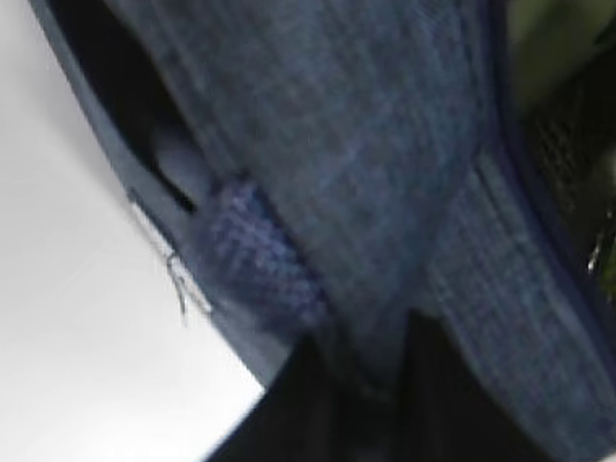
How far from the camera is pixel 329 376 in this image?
0.329ft

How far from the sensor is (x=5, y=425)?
0.904 feet

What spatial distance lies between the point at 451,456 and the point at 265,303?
32mm

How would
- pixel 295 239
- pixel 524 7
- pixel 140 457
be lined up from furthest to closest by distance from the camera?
pixel 140 457 → pixel 524 7 → pixel 295 239

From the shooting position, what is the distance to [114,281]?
0.279 meters

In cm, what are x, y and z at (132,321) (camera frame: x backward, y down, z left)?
(-27.9, 3.0, 5.9)

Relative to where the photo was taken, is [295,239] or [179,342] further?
[179,342]

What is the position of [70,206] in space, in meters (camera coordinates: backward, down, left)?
(-0.279, -0.009, 0.081)

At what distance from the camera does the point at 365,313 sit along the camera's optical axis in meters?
0.104

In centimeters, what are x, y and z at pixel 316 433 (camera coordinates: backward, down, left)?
(-8.8, 2.1, -0.1)

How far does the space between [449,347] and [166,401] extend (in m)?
0.190

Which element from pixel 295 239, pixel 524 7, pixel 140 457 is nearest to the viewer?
pixel 295 239

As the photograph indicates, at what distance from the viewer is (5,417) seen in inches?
10.85

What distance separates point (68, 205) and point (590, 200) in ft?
0.566

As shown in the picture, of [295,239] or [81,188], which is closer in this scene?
[295,239]

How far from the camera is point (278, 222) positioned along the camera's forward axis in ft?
0.329

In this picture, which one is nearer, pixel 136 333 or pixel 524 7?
pixel 524 7

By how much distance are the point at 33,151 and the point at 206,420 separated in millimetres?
109

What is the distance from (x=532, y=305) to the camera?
0.128 meters

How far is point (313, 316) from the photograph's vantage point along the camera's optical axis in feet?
0.339

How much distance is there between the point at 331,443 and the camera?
0.316ft

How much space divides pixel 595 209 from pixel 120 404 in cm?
16.8
